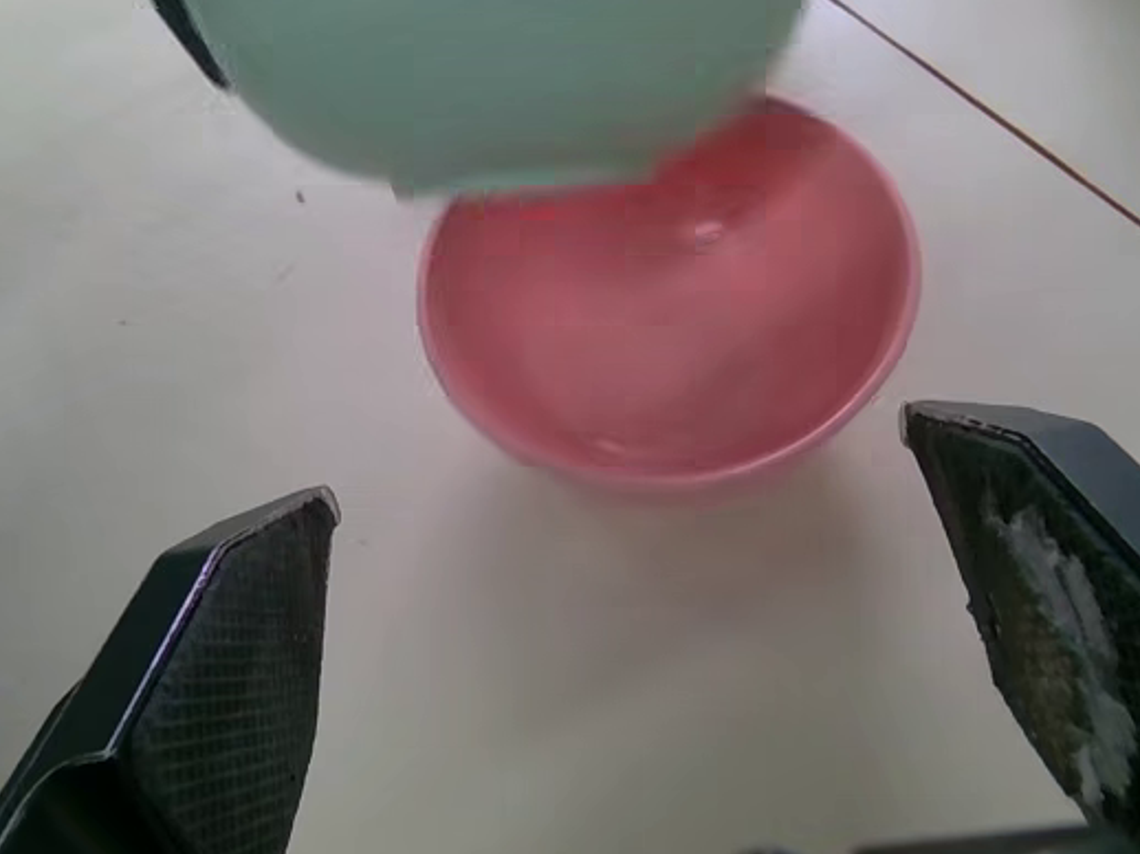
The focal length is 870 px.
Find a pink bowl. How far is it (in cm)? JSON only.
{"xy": [678, 331], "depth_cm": 25.8}
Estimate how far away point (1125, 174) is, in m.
0.278
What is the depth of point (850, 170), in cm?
22.7
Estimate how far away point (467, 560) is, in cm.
23.0
